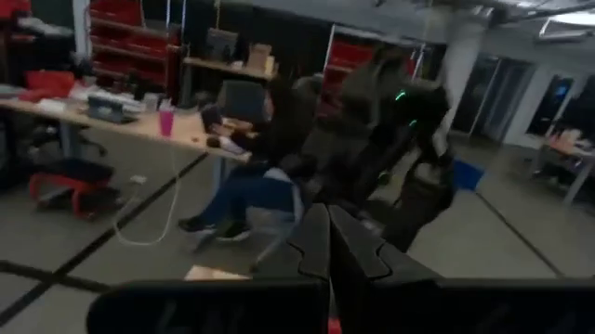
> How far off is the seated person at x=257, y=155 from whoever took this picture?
Close to 1.90 m.
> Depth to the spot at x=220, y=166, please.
2.18 m, roughly.
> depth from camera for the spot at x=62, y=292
That's 1.62 m.
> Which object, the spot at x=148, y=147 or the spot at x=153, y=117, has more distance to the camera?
Farther: the spot at x=148, y=147
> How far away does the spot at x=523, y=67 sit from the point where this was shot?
That's 5.33 m.
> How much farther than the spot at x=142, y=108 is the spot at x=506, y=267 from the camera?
Approximately 0.61 m.
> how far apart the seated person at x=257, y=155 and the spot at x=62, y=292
Somewhere around 1.31 m.
